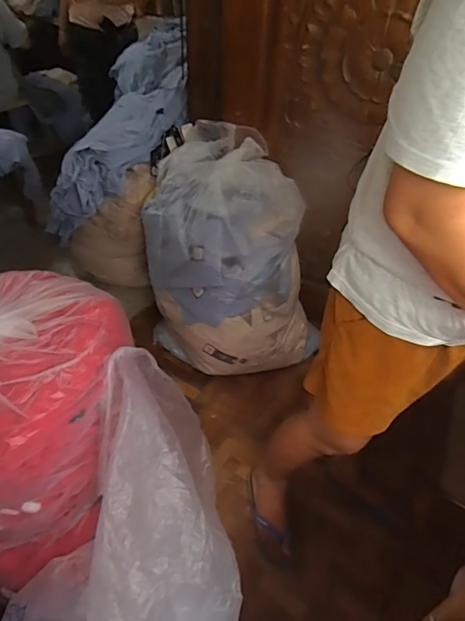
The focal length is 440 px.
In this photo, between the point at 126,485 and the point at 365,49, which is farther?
the point at 365,49

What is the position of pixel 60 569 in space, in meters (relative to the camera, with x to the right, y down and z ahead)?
(-0.345, 0.519, 0.888)

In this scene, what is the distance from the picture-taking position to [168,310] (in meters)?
1.630

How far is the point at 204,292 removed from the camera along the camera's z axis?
1.435 m

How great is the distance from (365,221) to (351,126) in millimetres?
859

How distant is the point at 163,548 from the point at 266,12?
1.429 metres

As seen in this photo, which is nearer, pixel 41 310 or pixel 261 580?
pixel 41 310

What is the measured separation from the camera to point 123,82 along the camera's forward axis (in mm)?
2046

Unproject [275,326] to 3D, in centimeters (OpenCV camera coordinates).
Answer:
(15.1, 5.8, 156.7)

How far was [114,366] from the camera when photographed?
87.4 centimetres

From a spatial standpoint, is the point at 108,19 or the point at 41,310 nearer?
the point at 41,310

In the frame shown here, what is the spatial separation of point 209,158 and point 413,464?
125.4cm

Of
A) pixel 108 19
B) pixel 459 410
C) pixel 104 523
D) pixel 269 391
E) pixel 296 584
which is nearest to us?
pixel 104 523

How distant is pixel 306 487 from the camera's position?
1.341 metres

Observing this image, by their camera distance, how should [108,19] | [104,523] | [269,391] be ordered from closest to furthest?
[104,523] < [269,391] < [108,19]

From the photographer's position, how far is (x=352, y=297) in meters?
0.737

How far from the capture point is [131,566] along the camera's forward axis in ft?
2.389

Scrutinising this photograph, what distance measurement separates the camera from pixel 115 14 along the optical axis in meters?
2.270

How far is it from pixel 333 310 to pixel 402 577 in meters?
0.890

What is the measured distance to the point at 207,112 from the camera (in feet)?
5.573

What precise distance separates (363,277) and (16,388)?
0.617 m

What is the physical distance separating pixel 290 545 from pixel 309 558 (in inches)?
2.37

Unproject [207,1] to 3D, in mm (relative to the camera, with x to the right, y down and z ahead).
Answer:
(-81, -1001, 1432)
